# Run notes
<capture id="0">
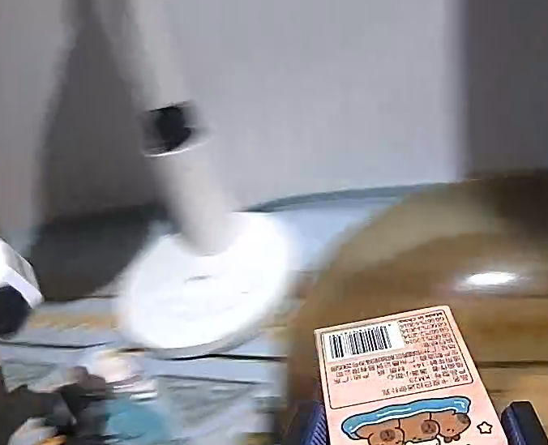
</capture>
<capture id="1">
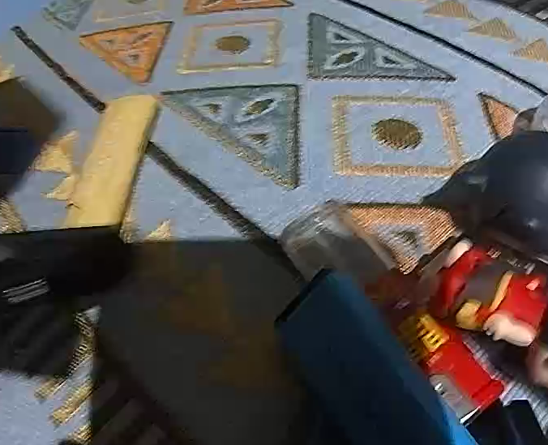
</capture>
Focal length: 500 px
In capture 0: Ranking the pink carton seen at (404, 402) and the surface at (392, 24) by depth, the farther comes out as the surface at (392, 24).
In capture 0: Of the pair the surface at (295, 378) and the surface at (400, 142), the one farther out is the surface at (400, 142).
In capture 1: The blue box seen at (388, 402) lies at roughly 10cm from the camera.
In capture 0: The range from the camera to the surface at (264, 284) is 38cm.
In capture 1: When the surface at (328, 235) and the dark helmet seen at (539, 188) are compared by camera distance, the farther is the surface at (328, 235).
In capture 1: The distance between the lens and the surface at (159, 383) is 14cm.
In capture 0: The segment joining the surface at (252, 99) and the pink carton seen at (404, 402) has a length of 34cm.
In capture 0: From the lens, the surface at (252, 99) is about 42cm away.
